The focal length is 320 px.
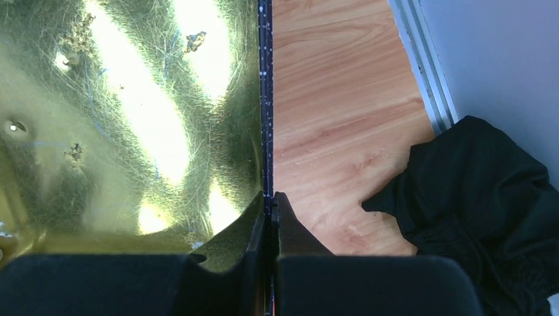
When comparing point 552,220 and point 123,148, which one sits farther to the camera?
point 552,220

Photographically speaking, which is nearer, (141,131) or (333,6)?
(141,131)

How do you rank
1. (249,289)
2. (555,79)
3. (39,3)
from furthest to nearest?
(555,79)
(39,3)
(249,289)

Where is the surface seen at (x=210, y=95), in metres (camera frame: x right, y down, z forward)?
(-0.034, -0.031, 0.159)

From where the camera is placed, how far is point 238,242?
86mm

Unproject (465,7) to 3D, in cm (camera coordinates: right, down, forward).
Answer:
(23.0, -18.6, 38.8)

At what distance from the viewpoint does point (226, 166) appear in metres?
0.170

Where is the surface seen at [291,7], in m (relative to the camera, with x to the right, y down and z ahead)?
(0.016, -0.192, 0.407)

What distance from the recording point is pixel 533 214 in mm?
340

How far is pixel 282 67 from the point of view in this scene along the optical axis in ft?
1.329

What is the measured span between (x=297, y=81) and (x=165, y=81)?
269mm

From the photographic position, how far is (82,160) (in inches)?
6.85

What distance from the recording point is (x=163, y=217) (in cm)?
18.4

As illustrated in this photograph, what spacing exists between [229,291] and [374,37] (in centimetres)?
43.6

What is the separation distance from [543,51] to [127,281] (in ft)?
1.394

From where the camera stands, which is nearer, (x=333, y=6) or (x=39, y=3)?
(x=39, y=3)

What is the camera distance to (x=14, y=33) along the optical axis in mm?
155

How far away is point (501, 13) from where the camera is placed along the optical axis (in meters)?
0.347

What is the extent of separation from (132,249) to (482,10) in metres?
0.435

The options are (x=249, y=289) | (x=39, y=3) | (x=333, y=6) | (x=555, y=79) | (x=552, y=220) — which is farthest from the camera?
(x=333, y=6)

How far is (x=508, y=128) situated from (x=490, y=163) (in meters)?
0.072

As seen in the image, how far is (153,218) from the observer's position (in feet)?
0.604

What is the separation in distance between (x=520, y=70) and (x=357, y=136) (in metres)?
0.195
